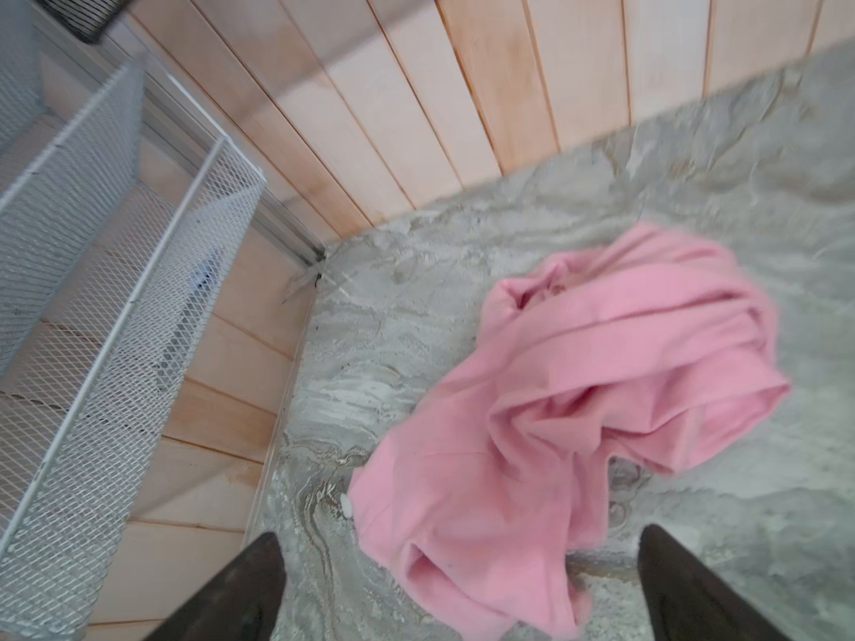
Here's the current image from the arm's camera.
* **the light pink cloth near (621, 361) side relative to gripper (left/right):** right
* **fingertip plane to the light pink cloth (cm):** 8.8
